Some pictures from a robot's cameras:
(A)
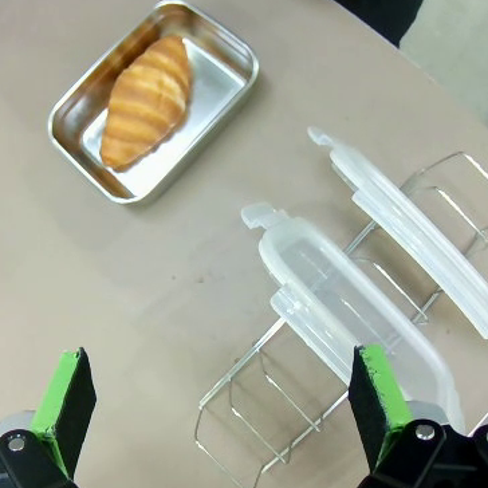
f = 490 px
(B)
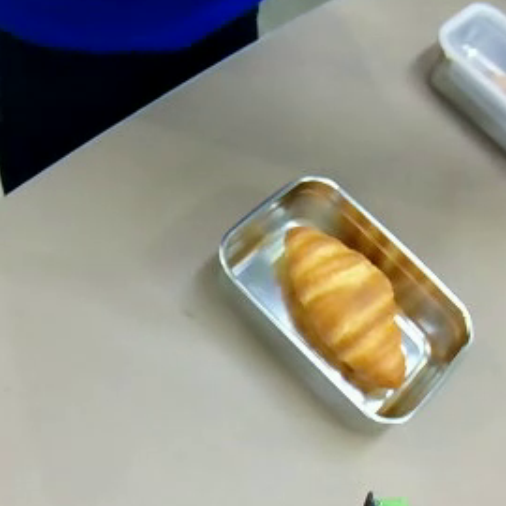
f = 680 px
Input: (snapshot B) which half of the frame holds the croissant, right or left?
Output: right
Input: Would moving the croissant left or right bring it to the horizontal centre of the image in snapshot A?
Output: right
